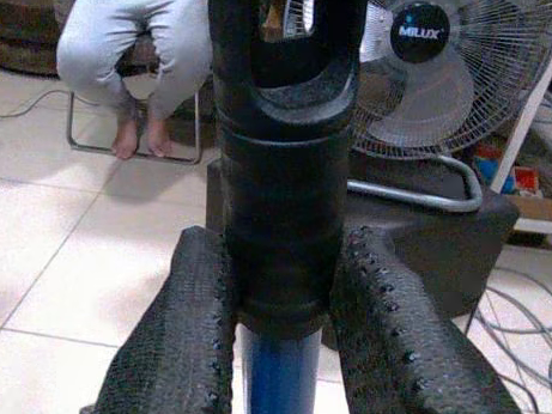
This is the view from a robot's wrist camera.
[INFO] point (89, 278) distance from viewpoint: 1.096 metres
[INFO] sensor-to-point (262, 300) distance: 0.092 metres
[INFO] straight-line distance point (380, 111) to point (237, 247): 0.875 metres
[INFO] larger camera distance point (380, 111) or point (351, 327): point (380, 111)
